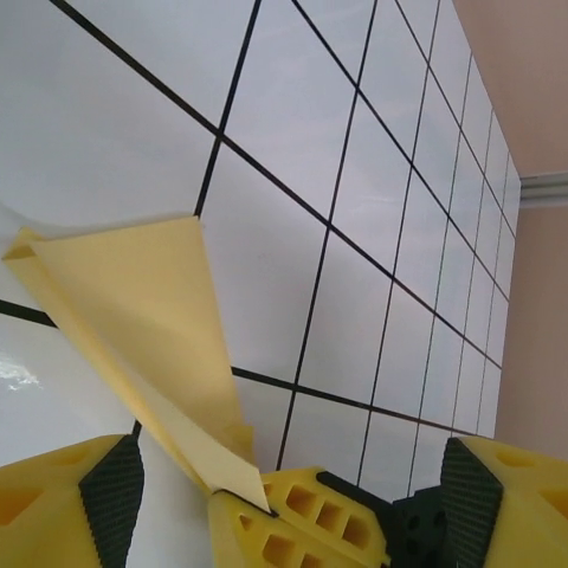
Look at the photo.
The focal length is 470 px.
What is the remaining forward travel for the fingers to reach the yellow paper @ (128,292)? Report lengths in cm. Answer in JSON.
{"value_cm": 8.8}
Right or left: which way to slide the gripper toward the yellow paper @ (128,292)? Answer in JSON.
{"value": "left"}
